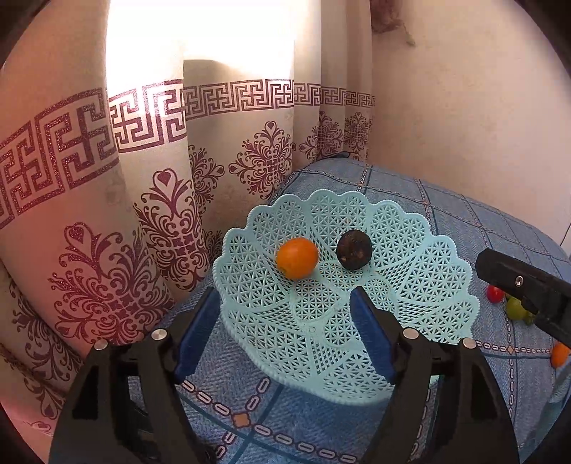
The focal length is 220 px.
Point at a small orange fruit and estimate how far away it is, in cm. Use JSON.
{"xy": [298, 255], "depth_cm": 19.4}
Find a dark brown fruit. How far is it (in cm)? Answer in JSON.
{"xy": [353, 252], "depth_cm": 21.2}
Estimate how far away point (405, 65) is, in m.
0.689
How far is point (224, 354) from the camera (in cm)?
14.9
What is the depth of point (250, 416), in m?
0.111
